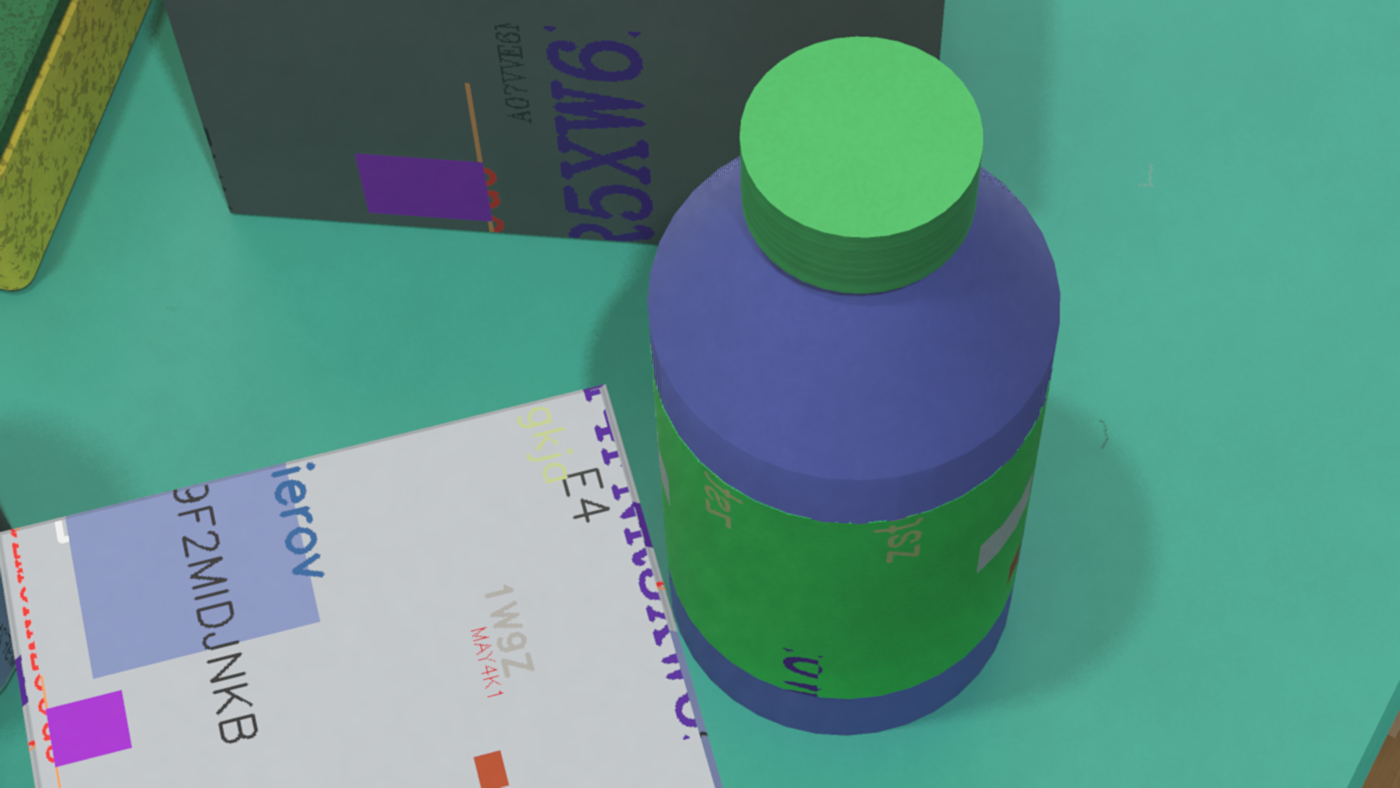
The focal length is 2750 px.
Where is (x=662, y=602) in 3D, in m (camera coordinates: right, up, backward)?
(-0.004, -0.020, -0.264)

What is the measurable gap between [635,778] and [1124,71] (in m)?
0.272

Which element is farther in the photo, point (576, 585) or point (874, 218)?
point (874, 218)

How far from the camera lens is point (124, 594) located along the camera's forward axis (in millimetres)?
265

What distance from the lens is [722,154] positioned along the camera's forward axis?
0.454 m

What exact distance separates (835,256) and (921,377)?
0.082 feet

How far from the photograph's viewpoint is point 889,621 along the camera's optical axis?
0.398 metres

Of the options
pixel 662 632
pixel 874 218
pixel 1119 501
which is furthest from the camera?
pixel 1119 501

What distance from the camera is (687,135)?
17.71 inches

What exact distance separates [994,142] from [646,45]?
8.6 cm

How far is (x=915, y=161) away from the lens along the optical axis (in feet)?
1.104

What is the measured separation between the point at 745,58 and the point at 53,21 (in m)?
0.122

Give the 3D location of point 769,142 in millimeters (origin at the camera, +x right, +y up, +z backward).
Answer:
(9, 31, -338)

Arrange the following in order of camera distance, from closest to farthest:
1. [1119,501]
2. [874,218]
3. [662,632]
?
[662,632] < [874,218] < [1119,501]

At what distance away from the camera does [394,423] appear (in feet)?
1.523

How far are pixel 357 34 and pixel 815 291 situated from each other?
12.0 cm

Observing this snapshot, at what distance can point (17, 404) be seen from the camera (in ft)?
1.535

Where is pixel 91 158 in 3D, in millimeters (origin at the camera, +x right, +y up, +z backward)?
(-109, 42, -492)

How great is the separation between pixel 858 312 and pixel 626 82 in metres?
0.105

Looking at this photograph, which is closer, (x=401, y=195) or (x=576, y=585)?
(x=576, y=585)

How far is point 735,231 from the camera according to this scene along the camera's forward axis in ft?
1.162

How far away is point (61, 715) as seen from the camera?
0.259 meters
